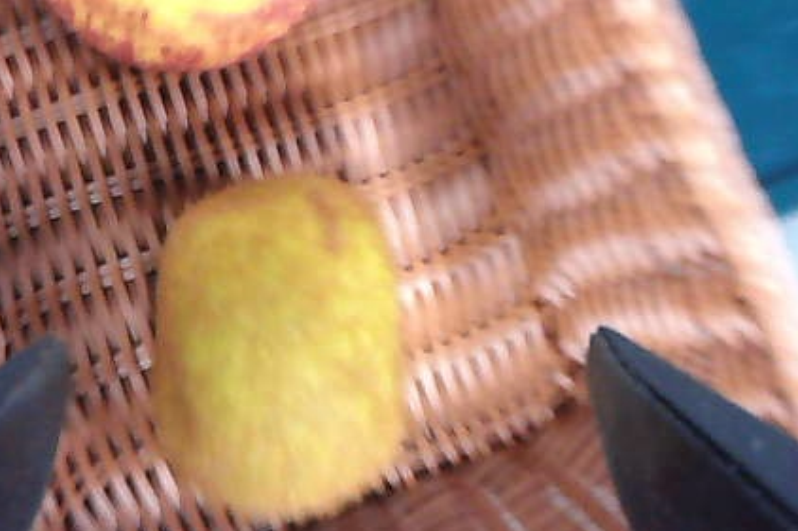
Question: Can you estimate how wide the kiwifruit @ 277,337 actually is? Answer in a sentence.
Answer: In reality, the kiwifruit @ 277,337 is 52 millimeters wide.

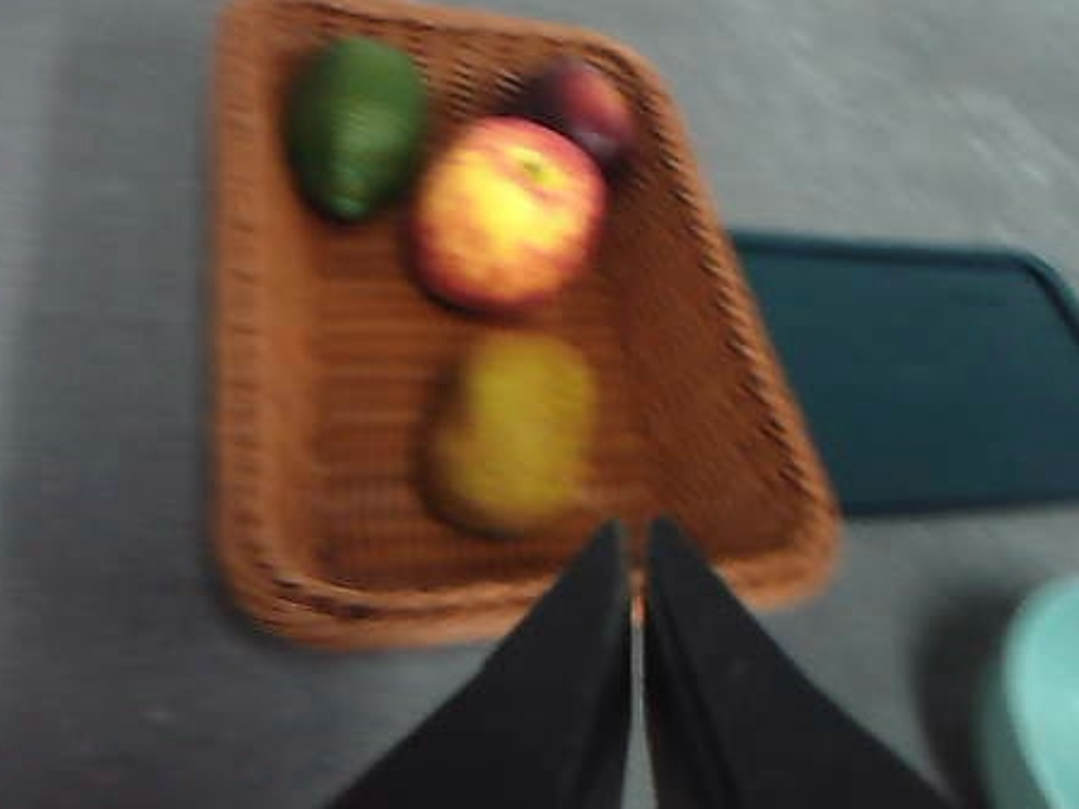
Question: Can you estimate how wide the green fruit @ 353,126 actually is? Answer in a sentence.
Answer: In reality, the green fruit @ 353,126 is 54 millimeters wide.

